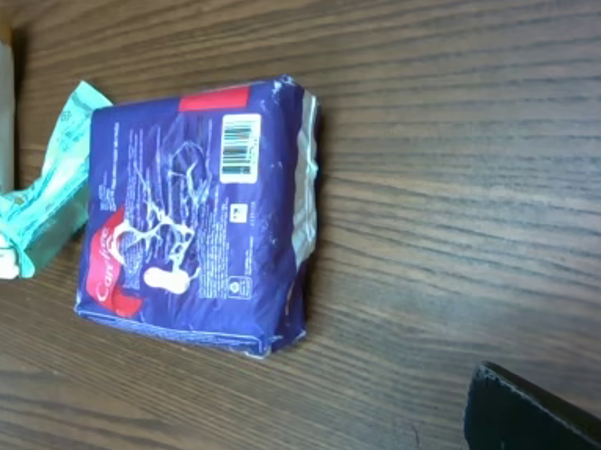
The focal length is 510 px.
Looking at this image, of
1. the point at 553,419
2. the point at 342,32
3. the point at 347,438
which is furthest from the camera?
the point at 342,32

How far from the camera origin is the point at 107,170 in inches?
10.51

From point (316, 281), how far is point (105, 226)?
0.388 feet

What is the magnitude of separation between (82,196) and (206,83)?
111mm

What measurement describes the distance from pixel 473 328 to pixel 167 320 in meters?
0.14

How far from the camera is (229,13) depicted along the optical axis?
321mm

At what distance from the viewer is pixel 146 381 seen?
1.032 feet

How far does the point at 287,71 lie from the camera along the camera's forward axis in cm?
30.2

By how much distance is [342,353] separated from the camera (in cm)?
27.4

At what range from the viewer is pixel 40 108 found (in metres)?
0.38

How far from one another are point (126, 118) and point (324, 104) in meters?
0.11

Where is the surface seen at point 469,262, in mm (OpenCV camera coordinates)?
(78, 17, 258)

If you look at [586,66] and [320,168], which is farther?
[320,168]

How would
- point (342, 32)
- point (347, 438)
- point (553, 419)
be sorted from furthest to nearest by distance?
1. point (342, 32)
2. point (347, 438)
3. point (553, 419)

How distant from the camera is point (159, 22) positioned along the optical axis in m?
0.34

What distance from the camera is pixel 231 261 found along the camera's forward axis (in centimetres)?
23.4

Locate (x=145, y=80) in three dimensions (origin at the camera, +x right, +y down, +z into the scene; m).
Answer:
(-0.109, -0.101, 0.341)

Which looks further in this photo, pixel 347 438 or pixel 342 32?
pixel 342 32

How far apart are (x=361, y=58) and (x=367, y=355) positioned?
0.521 ft

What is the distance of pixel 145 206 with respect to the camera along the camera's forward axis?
0.836 feet

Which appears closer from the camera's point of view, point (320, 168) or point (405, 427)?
point (405, 427)

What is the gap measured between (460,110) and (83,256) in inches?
8.40

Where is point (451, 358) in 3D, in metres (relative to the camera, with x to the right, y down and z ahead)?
(0.069, 0.062, 0.256)
